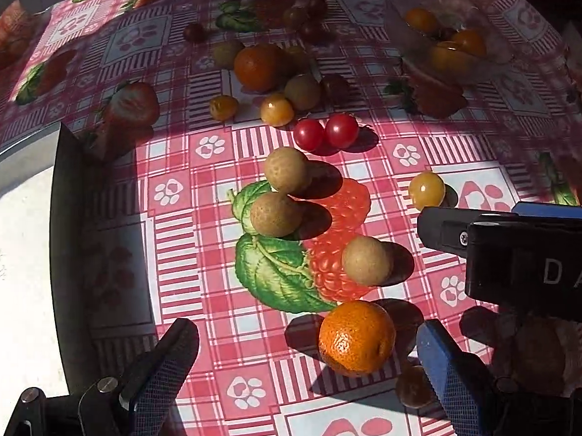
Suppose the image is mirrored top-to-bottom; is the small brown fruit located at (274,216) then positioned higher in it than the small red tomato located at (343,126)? yes
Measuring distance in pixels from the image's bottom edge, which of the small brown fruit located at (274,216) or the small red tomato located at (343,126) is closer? the small brown fruit
